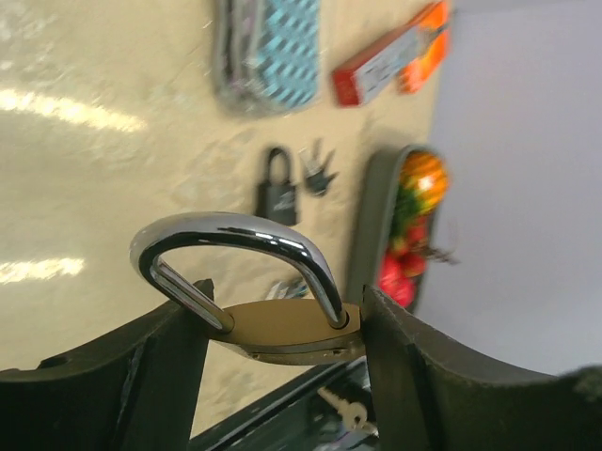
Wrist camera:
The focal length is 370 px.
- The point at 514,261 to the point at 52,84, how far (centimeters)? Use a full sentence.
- The distance of the point at 514,261 from the point at 52,84 is about 80.2 centimeters.
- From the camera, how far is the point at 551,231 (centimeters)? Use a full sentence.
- From the viewpoint of this photo, the point at 551,231 is 71.1 centimeters away.
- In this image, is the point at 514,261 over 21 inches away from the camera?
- yes
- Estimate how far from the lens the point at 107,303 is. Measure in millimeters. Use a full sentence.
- In camera coordinates, the point at 107,303 has a depth of 289 millimeters.
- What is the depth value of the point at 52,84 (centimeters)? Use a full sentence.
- The point at 52,84 is at a depth of 23.1 centimeters.
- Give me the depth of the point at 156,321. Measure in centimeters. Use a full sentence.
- The range from the camera to the point at 156,321 is 9.7 centimeters.
